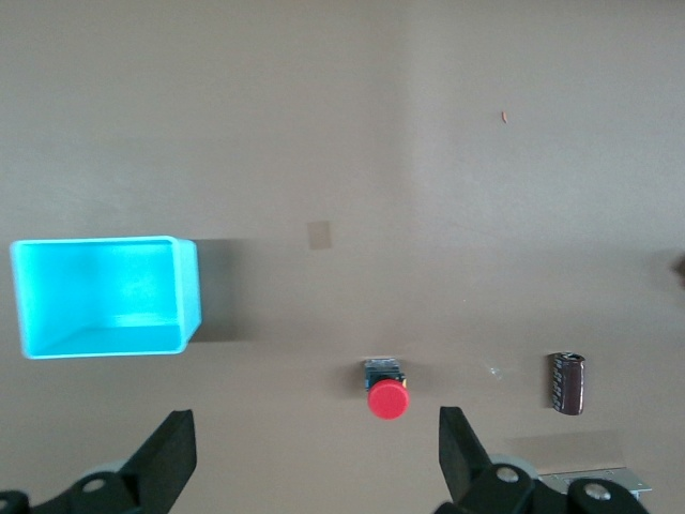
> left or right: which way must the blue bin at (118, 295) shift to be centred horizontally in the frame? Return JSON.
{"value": "right"}
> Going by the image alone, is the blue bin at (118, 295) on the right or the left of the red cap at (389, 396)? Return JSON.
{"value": "left"}
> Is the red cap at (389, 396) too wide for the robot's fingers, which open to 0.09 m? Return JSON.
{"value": false}
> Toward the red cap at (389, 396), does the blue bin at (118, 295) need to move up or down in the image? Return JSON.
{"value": "down"}
